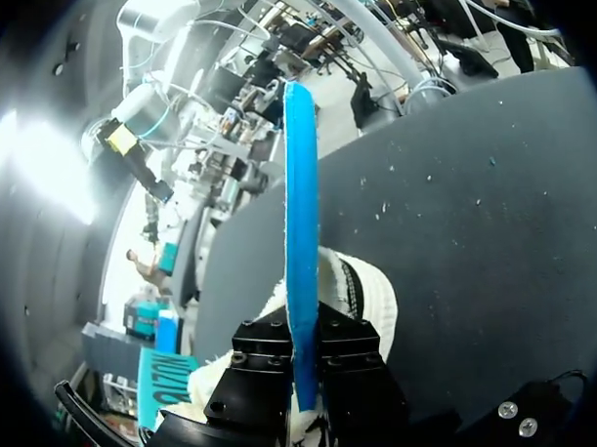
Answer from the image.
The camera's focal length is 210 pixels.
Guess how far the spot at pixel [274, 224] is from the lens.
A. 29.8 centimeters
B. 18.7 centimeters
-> A
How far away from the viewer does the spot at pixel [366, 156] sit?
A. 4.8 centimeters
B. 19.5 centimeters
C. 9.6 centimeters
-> B
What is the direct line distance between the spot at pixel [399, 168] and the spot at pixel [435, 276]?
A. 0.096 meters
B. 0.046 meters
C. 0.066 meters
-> A
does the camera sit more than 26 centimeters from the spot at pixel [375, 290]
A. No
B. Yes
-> A
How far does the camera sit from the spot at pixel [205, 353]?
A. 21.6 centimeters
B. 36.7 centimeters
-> B
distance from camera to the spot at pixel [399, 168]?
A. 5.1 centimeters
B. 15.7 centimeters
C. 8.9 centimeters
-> B
